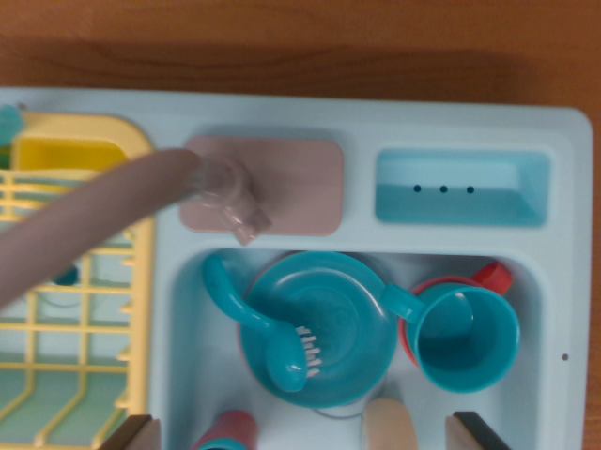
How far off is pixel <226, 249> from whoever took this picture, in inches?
About 14.1 inches.
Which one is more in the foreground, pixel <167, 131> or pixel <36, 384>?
Pixel <167, 131>.
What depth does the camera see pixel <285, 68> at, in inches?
About 15.9 inches.
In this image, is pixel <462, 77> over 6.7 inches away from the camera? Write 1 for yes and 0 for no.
1
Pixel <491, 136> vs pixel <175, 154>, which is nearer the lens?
Pixel <175, 154>.
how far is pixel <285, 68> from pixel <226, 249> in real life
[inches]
About 5.5 inches.
